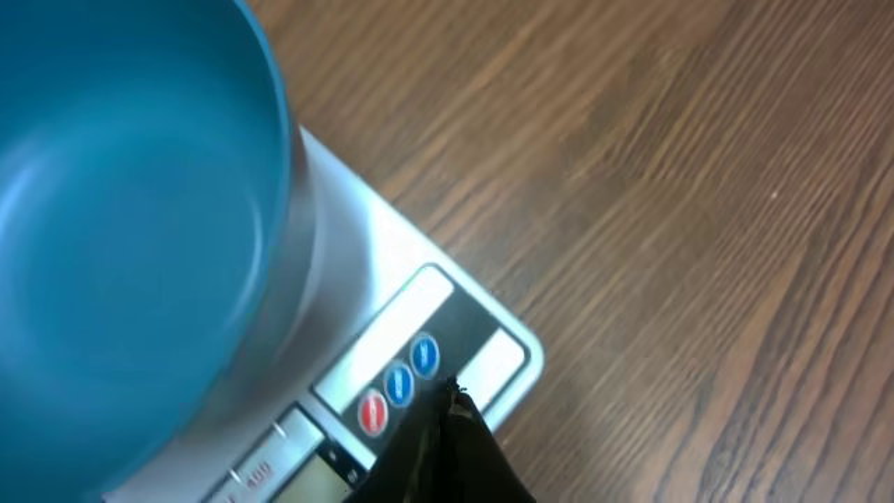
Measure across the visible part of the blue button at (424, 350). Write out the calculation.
Actual size ≈ 1.7 cm
Endpoints: (424, 333), (424, 377)
Apparent size = 377 − 333 = 44 px
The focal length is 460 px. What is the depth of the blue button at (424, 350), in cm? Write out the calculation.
Depth = focal length × actual size ÷ apparent size = 460 × 1.7 ÷ 44 = 17.8 cm
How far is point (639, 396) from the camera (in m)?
0.18
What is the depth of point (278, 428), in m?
0.17
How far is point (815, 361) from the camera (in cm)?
18.1
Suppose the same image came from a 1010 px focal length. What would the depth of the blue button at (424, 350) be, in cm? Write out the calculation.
Depth = focal length × actual size ÷ apparent size = 1010 × 1.7 ÷ 44 = 39.0 cm
